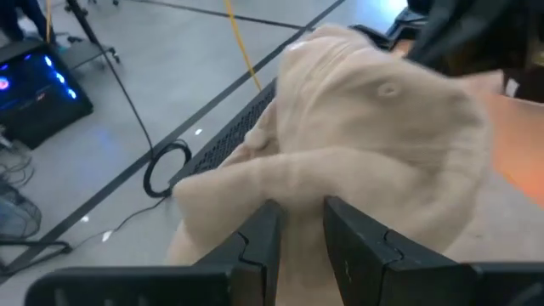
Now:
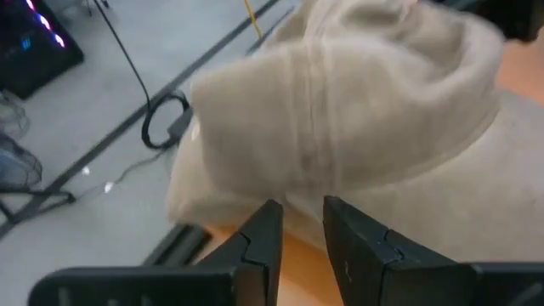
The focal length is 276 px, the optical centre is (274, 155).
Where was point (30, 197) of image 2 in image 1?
[25, 248]
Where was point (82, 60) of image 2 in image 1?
[90, 111]
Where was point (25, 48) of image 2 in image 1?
[39, 101]
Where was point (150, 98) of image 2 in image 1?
[154, 146]
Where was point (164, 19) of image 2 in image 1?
[170, 72]
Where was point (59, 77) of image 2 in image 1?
[67, 127]
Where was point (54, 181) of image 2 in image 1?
[52, 231]
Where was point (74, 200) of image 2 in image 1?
[70, 250]
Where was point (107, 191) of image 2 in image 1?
[105, 240]
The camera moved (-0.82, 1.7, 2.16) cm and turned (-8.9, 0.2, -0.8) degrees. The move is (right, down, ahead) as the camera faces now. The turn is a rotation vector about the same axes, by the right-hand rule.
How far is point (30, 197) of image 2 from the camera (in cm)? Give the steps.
Same point in image 1: (25, 248)
Lens distortion: small
Without the rotation = (25, 248) rotated by (8.9, -0.2, 0.8) degrees = (32, 199)
Shift in x = 32 - 30 = 2 px, too small to triangulate
Estimated depth ≈ 127.7 cm
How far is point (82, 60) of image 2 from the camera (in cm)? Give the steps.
Same point in image 1: (90, 111)
Lens distortion: small
Without the rotation = (90, 111) rotated by (8.9, -0.2, 0.8) degrees = (82, 63)
Shift in y = 63 - 60 = 3 px, too small to triangulate
Estimated depth ≈ 187.4 cm
